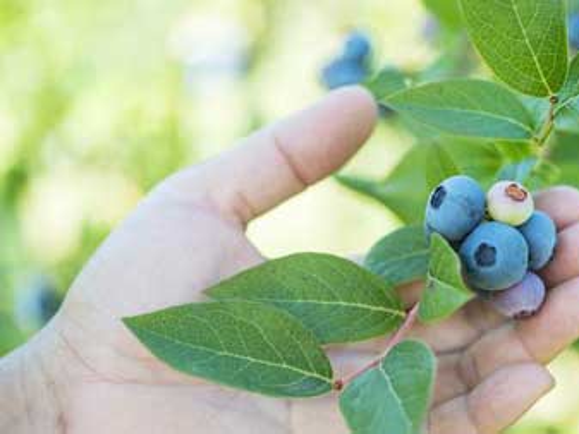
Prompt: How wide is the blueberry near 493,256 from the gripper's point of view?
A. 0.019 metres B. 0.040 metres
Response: A. 0.019 metres

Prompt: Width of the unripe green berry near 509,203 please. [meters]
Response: 0.013 metres.

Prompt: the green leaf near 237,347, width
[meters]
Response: 0.023 metres.

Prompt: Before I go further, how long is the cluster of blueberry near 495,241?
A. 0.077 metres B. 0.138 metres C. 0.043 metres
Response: C. 0.043 metres

